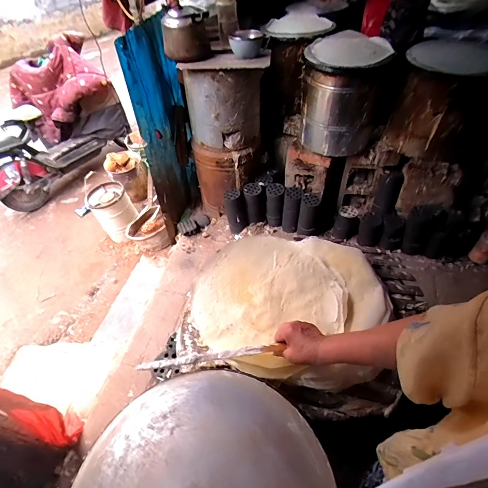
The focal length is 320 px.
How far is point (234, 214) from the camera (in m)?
1.741
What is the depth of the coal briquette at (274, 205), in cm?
179.6
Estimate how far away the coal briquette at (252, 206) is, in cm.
179.2
